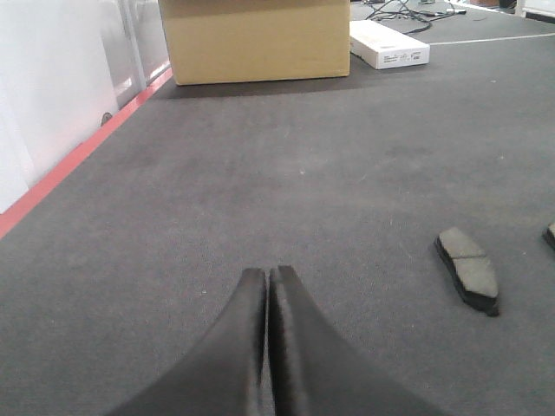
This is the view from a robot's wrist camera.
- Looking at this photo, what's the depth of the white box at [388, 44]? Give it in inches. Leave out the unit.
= 46.0
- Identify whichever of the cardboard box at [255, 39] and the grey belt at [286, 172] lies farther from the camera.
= cardboard box
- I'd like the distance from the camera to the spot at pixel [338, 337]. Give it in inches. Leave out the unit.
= 3.5
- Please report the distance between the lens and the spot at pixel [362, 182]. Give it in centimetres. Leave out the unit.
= 57.5
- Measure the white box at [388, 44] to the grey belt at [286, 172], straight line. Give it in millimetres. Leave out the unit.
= 726
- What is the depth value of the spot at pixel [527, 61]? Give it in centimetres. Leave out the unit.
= 107.9
